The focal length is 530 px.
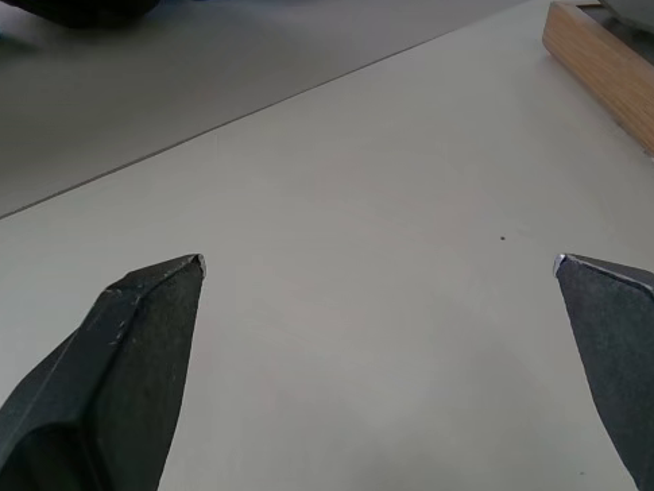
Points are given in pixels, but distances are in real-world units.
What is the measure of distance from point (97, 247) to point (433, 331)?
10.3cm

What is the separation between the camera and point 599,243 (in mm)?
161

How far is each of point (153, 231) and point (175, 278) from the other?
0.086 m

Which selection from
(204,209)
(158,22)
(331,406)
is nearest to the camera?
(331,406)

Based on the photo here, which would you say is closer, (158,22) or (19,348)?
(19,348)

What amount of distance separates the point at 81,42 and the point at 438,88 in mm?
186

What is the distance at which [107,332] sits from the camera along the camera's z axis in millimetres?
68

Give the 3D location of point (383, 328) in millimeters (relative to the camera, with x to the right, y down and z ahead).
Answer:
(15, 21, 136)

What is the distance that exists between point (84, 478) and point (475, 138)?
17.9 cm

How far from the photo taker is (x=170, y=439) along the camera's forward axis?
0.274ft

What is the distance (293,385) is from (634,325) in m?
0.072

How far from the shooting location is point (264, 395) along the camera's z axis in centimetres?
11.8

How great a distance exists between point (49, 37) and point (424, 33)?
0.200 m

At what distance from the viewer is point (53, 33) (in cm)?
29.0

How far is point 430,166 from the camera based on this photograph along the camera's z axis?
190 mm

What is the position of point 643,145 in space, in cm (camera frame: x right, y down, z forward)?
(12.2, -3.9, 20.1)

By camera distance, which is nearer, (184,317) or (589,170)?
(184,317)

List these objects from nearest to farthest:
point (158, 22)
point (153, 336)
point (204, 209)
point (153, 336) < point (204, 209) < point (158, 22)

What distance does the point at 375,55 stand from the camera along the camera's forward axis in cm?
25.7

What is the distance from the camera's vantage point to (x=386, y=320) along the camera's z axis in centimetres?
13.8

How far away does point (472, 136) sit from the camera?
8.03 inches

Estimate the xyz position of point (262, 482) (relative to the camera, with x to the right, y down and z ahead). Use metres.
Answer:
(-0.013, 0.047, 0.105)

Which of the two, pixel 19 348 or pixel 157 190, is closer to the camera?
pixel 19 348
